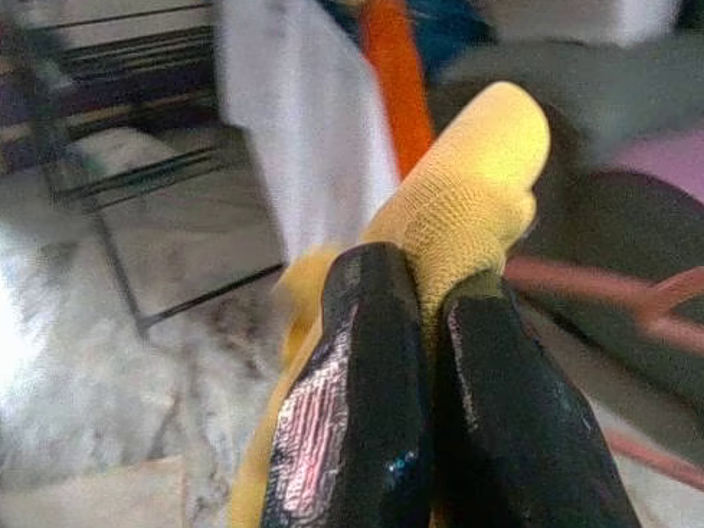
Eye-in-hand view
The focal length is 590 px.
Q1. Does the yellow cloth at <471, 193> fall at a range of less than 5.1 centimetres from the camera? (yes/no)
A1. No.

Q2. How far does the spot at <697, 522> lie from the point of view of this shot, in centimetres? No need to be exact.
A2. 90 centimetres.

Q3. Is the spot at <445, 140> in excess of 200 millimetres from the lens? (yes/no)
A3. No.

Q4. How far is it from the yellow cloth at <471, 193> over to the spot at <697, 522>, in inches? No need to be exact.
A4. 41 inches.

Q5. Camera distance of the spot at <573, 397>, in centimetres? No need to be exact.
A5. 6 centimetres.

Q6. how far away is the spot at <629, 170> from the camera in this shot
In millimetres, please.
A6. 916 millimetres.

